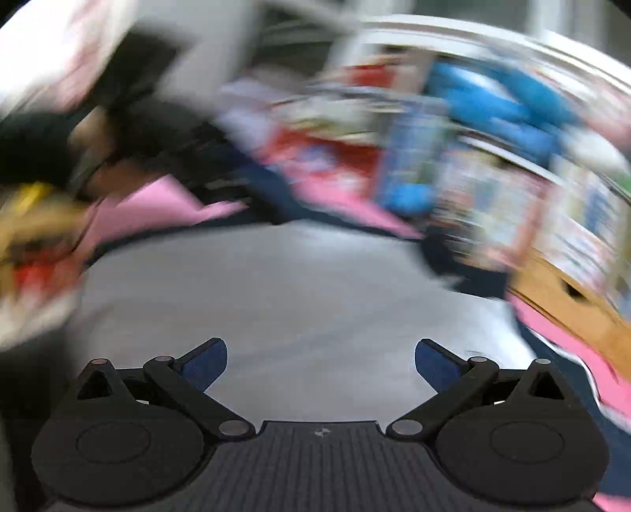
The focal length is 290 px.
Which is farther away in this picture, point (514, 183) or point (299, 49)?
Point (299, 49) is more distant.
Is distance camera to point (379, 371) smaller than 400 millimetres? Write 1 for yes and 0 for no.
1
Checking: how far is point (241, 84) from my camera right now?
The depth is 648 millimetres.
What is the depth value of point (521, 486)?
Depth: 32 millimetres.
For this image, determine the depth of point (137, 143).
Roughly 153 millimetres.
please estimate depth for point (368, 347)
About 208 millimetres.
